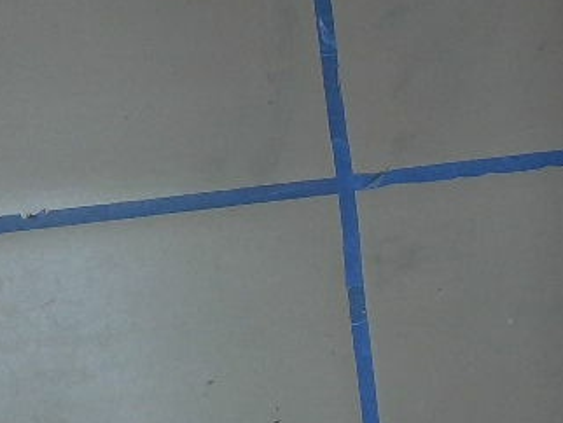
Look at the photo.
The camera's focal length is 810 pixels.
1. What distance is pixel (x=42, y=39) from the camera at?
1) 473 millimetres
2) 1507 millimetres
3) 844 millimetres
1) 473 millimetres
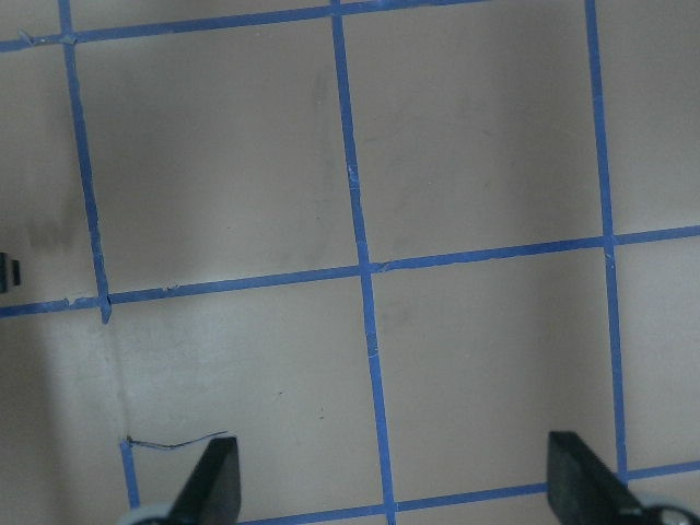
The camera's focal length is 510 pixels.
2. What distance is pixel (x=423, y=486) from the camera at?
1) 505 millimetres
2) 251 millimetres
1) 505 millimetres
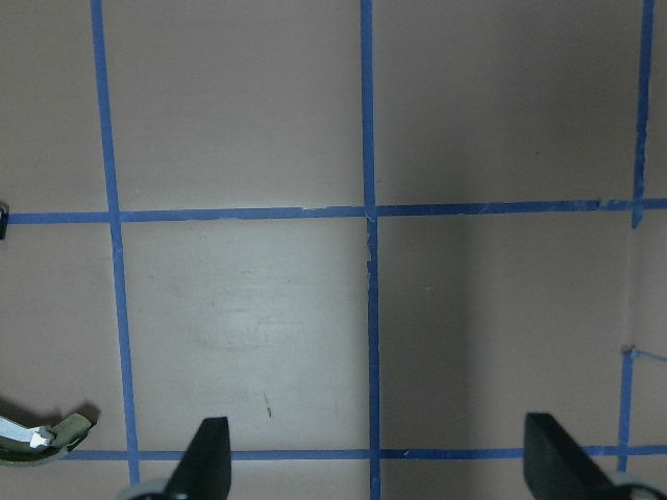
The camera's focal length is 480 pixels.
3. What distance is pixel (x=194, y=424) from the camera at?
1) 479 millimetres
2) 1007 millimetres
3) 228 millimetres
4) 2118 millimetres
1) 479 millimetres
